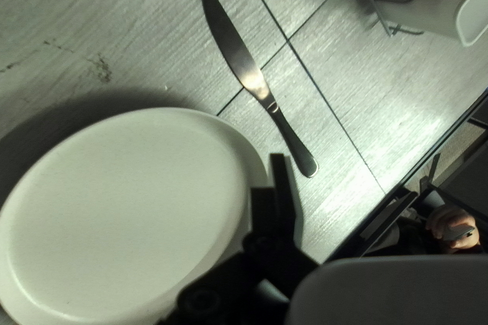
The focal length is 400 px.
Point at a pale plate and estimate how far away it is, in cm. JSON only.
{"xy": [123, 218], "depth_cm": 36.0}
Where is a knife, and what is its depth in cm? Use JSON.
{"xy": [233, 48], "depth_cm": 34.3}
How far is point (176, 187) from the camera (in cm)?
37.5
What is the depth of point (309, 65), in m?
0.396
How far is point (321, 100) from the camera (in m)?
0.426
